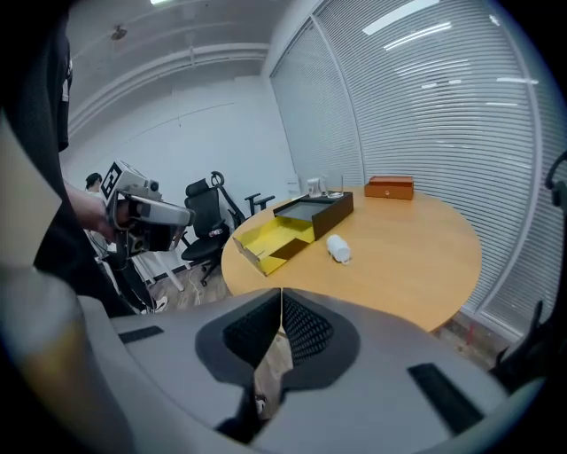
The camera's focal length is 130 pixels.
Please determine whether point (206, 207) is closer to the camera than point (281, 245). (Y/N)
N
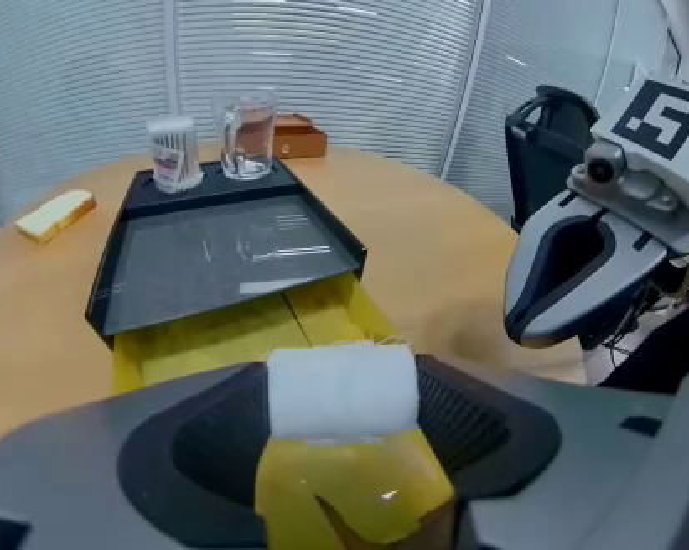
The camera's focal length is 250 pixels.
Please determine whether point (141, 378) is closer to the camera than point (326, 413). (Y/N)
N
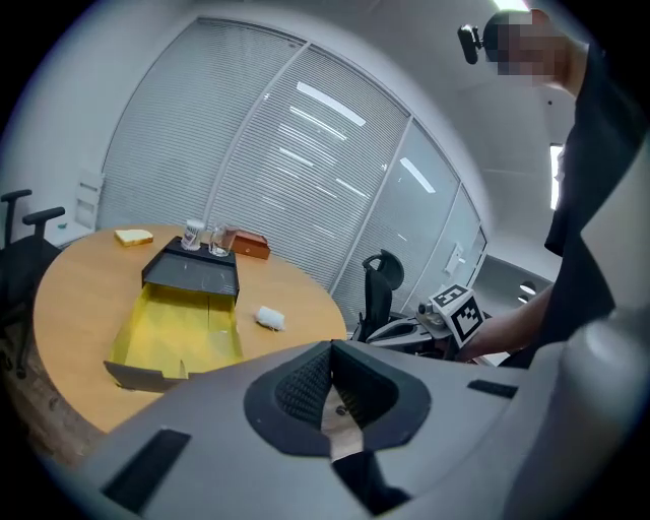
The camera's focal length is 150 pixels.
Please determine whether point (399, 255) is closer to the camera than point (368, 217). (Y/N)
N
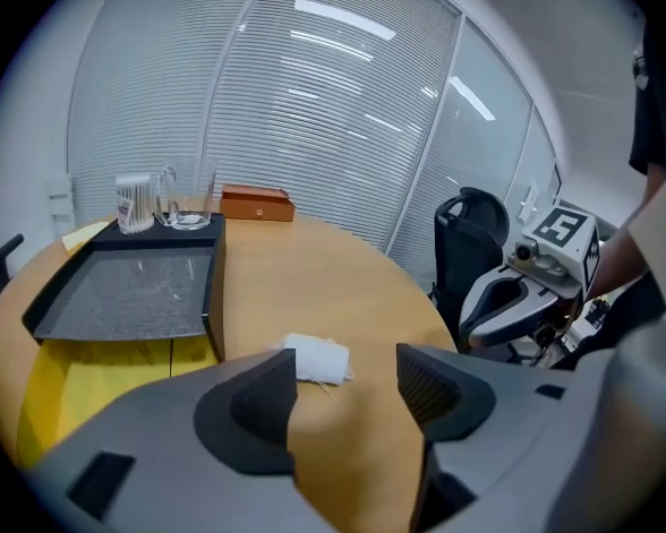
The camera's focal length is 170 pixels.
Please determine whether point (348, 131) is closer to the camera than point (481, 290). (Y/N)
N
